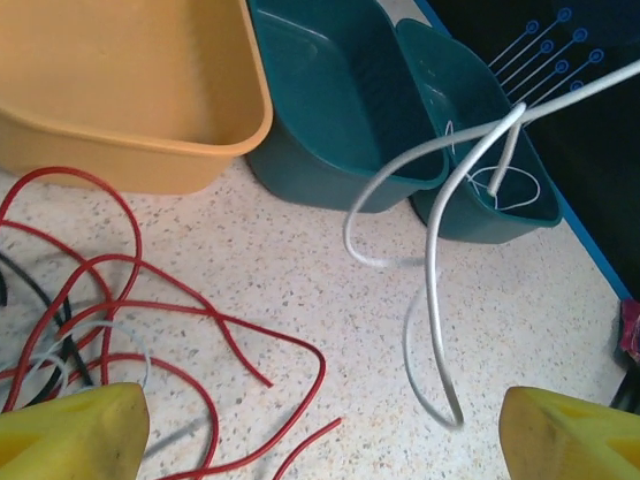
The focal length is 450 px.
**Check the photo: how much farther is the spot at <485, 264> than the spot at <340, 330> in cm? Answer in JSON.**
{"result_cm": 14.1}

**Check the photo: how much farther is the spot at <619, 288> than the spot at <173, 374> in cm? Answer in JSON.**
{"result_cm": 38.9}

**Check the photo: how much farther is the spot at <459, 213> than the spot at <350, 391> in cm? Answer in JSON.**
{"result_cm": 9.9}

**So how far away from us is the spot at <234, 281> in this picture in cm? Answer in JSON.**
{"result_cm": 28.0}

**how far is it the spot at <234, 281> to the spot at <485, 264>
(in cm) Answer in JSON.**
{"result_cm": 27.6}

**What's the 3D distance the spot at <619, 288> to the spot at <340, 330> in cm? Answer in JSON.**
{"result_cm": 51.3}

